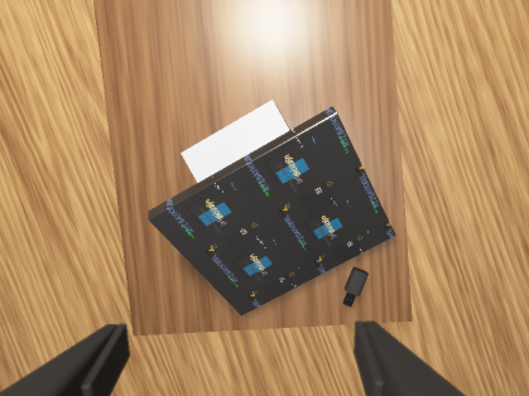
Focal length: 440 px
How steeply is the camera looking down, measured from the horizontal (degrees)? 81
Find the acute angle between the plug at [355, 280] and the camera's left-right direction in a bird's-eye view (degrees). 69
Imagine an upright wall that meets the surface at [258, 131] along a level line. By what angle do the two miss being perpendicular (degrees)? 0
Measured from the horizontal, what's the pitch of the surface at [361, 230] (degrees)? 34
